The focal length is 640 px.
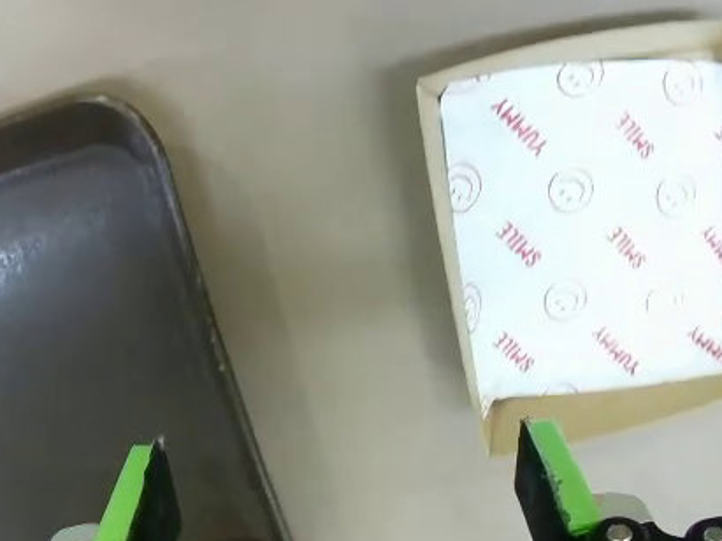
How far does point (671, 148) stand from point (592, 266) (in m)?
0.056

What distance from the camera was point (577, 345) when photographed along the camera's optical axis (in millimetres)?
252

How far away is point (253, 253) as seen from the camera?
0.245m

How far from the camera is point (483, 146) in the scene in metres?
0.226

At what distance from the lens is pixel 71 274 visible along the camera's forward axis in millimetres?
247

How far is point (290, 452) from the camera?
0.274m

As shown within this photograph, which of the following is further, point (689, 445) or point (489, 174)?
point (689, 445)

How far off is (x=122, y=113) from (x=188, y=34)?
0.043 m

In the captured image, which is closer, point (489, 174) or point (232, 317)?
point (489, 174)

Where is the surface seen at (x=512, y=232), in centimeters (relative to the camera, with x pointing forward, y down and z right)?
(23.7, -1.4, 5.7)

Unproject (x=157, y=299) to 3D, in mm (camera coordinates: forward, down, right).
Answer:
(248, 12, -82)

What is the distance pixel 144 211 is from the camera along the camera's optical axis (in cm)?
23.7

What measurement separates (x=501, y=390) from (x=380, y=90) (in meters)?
0.131

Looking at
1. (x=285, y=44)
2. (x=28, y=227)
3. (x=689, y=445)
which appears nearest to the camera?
(x=285, y=44)

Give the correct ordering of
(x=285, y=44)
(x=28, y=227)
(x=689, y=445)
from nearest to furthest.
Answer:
(x=285, y=44)
(x=28, y=227)
(x=689, y=445)

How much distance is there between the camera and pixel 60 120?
0.210 meters

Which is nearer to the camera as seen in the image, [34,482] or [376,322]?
[376,322]

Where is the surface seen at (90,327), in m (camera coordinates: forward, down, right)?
(0.254, 0.025, -0.115)

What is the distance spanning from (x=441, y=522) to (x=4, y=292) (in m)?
0.227

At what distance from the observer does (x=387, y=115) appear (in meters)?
0.226

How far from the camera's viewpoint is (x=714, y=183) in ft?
0.744

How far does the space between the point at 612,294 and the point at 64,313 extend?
229mm

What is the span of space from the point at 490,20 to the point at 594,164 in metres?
0.066
